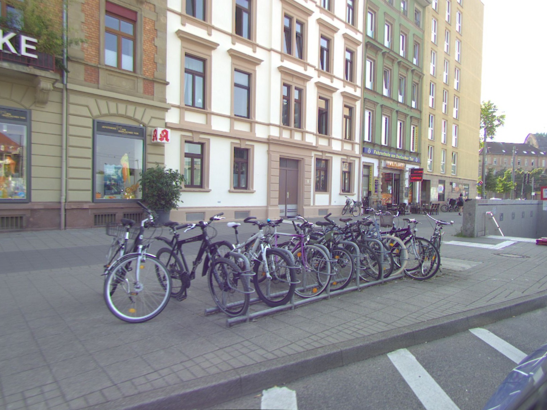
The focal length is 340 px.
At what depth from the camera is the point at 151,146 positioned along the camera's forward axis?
1251cm

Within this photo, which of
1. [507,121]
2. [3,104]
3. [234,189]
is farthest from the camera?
[507,121]

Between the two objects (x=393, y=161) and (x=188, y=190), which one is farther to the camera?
(x=393, y=161)

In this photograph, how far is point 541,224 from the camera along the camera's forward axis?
66.1 feet

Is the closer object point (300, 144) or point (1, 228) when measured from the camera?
point (1, 228)

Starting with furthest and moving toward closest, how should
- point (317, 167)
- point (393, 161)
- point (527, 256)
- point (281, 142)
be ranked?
point (393, 161) > point (317, 167) > point (281, 142) > point (527, 256)

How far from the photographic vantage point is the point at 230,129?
15222 mm

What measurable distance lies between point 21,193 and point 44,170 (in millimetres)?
949

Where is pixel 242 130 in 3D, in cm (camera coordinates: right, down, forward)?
(-147, -336, 1570)

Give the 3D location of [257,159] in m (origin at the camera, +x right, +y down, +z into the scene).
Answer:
(-0.82, -2.13, 16.51)

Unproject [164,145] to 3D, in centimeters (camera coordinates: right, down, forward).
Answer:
(-426, -223, 1300)

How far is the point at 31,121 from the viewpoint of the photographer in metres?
9.86

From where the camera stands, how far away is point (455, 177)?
115 ft

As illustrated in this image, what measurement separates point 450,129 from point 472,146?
6.41 meters

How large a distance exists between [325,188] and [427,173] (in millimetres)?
13997

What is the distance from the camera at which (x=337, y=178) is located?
2120 centimetres

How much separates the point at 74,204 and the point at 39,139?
85.5 inches

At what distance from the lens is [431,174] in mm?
30934

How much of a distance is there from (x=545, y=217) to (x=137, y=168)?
71.2ft

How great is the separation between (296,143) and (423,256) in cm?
1232

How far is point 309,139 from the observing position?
19.0m

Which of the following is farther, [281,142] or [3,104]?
[281,142]

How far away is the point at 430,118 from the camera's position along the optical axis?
1184 inches
